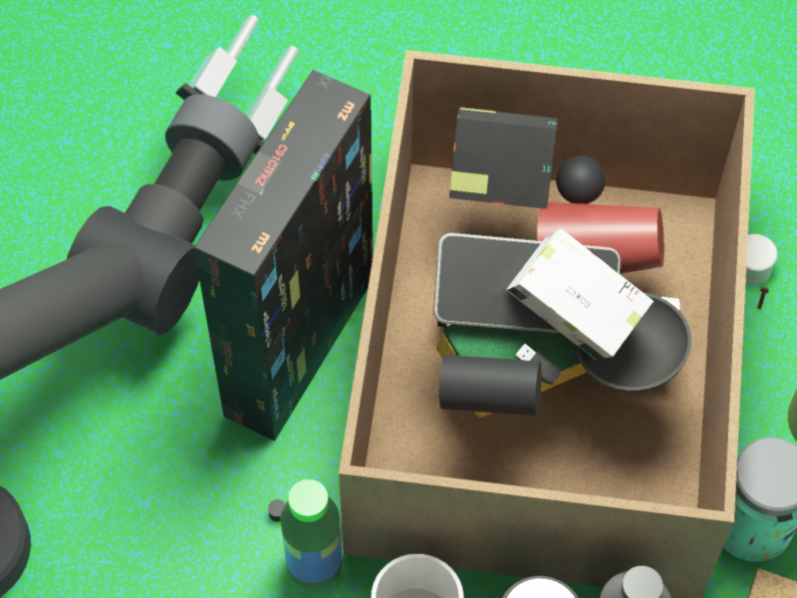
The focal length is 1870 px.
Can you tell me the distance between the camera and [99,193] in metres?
1.743

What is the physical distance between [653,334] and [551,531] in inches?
7.79

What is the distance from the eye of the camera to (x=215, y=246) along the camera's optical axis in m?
1.379

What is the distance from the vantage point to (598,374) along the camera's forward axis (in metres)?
1.532

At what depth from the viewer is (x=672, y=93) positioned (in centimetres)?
160.6

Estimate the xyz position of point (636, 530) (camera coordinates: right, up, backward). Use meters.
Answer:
(0.183, -0.179, -1.445)

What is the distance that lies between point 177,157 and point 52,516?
326 millimetres

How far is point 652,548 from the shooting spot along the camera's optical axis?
1.472 m

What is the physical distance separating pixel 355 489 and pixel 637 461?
0.290 metres

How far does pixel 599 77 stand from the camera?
1.602 meters

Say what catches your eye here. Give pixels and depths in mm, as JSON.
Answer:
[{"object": "box", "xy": [290, 253], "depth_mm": 1427}, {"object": "cylinder", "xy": [490, 385], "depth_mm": 1469}]

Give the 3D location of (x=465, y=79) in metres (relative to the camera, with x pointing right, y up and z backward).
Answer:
(0.058, 0.191, -1.628)

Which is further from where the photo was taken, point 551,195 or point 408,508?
point 551,195

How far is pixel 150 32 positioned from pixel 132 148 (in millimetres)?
136

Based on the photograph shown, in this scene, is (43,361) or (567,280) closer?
(567,280)

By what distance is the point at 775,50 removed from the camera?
5.995 feet

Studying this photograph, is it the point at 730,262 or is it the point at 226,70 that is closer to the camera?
the point at 730,262

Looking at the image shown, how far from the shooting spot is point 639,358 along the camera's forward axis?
1.544 meters
